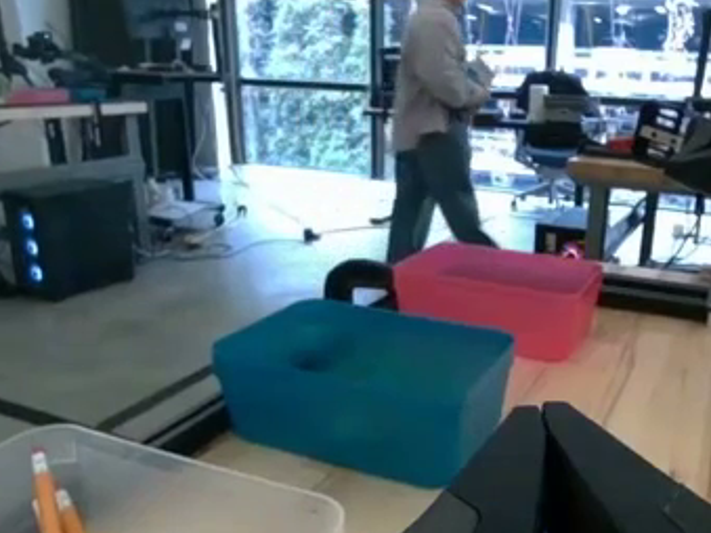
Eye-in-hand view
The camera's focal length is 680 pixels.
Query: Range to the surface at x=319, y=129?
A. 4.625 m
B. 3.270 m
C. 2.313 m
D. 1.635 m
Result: A.
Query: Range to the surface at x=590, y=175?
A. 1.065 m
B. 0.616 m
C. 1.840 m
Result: C.
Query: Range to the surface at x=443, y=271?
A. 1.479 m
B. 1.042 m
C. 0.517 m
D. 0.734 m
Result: D.
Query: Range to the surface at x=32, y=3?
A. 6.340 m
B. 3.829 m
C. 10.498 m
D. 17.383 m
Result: B.
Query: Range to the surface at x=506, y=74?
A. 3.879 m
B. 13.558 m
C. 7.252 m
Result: A.
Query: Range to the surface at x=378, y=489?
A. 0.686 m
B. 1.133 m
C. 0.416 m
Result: C.
